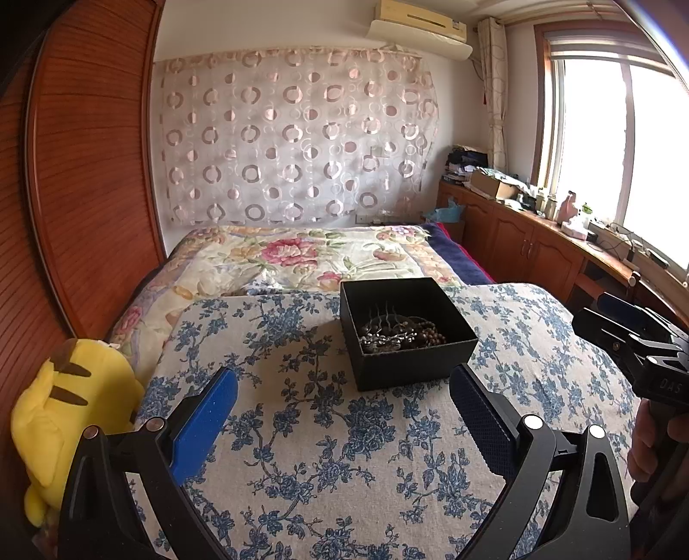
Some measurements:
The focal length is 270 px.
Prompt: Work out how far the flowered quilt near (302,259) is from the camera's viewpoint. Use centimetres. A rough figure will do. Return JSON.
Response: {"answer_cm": 115}

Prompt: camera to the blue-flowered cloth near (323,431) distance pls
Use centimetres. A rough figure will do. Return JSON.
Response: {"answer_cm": 22}

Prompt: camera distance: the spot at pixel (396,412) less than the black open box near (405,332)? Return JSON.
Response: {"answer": true}

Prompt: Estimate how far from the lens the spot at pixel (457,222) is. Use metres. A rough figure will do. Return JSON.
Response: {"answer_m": 1.86}

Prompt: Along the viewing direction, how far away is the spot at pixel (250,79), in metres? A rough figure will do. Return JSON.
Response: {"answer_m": 1.40}

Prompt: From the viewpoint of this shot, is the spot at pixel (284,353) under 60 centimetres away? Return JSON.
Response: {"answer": true}

